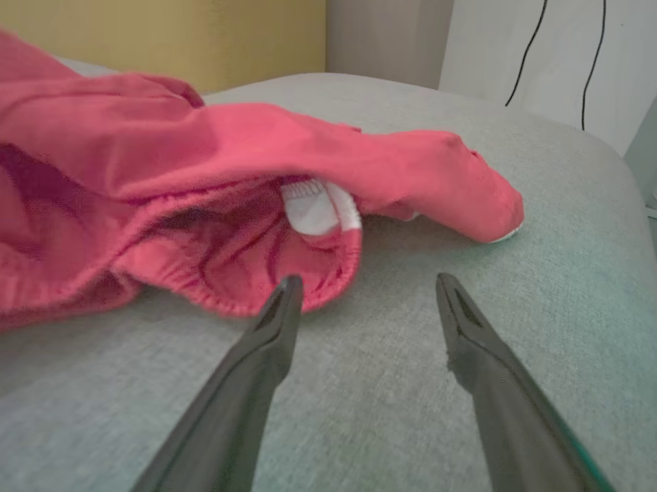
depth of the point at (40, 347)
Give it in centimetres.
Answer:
Around 12.2 cm.
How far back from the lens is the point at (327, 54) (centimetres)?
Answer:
Around 75.6 cm.
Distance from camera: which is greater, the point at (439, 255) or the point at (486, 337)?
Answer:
The point at (439, 255).
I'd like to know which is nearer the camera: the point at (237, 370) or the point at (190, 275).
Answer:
The point at (237, 370).
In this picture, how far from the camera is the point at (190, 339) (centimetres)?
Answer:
Around 12.6 cm.
